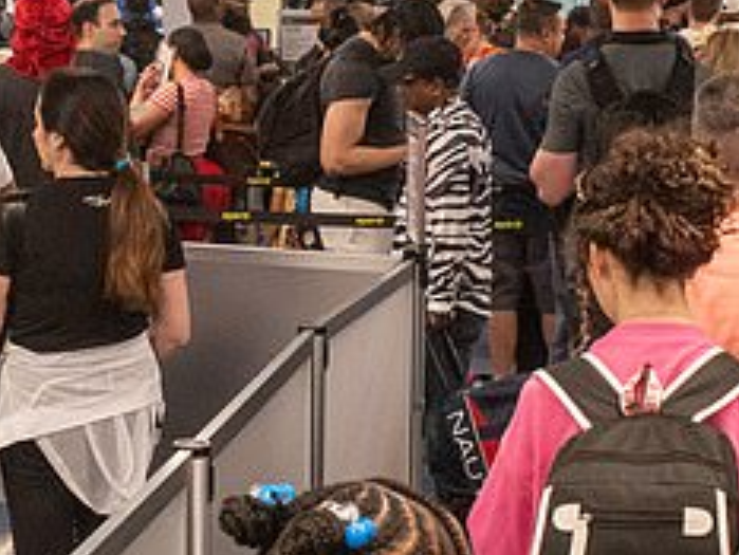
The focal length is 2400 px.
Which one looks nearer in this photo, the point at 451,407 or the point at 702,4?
the point at 451,407

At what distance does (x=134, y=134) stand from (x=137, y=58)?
5264 millimetres

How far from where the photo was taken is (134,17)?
637 inches

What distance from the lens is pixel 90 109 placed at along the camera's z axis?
18.5ft

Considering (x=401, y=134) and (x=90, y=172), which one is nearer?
(x=90, y=172)

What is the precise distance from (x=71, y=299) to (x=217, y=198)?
4620 millimetres

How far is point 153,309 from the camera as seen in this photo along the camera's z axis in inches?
233

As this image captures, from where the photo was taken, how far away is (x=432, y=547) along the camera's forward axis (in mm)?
2247

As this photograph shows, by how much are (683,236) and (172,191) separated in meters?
5.50

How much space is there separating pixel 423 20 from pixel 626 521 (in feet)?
21.8

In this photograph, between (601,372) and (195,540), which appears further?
(195,540)

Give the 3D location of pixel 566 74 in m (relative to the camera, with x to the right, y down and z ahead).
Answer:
(0.62, -0.64, 7.55)

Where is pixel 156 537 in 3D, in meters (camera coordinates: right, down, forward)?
(-0.34, 0.41, 3.83)

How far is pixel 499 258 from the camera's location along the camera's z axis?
885cm

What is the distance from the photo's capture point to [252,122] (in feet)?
38.4

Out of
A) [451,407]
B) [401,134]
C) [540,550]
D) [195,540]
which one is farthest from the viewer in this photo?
[401,134]

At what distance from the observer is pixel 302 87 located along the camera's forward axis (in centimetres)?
976

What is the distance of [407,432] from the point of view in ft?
23.8

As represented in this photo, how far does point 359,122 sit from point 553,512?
5.93 m

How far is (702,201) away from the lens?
360 cm

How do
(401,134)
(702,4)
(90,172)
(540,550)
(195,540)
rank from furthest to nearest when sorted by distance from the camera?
1. (702,4)
2. (401,134)
3. (90,172)
4. (195,540)
5. (540,550)

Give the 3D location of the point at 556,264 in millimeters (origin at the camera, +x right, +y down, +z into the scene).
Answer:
(710, -48, 9114)

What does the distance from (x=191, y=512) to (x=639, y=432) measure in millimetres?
1063
